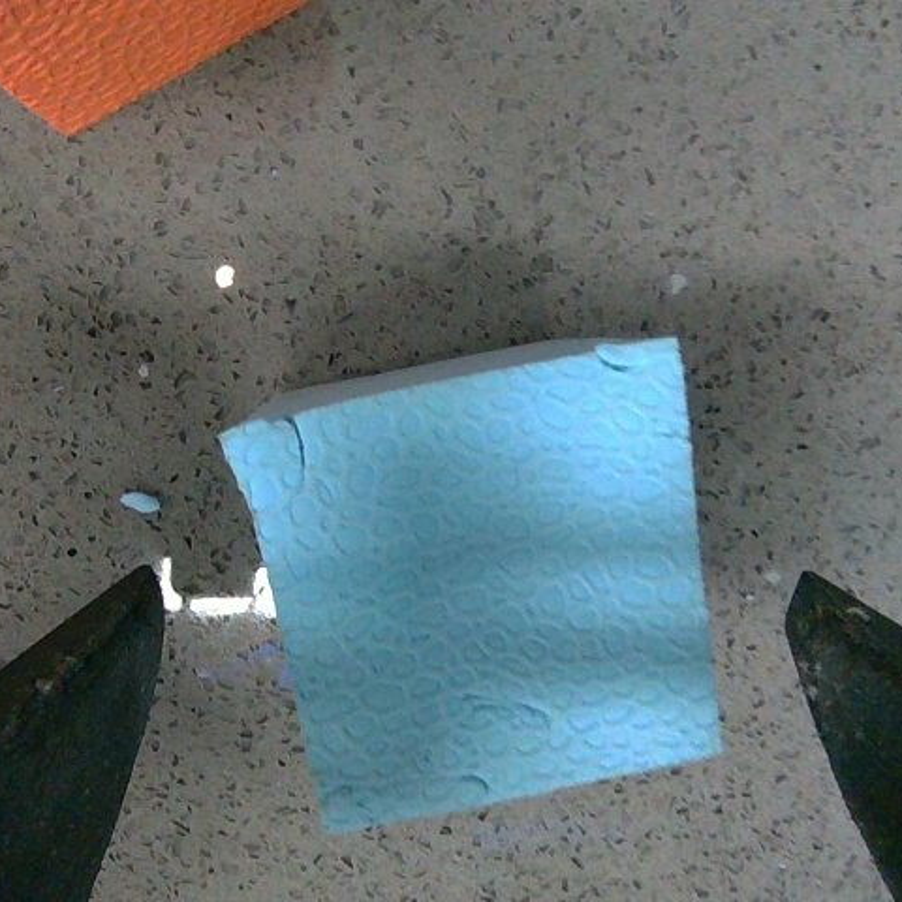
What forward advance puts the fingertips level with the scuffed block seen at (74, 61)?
Approximately 2.2 inches.
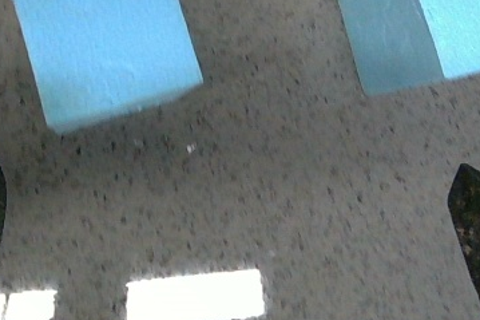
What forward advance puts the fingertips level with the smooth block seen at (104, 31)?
Approximately 3.7 inches.
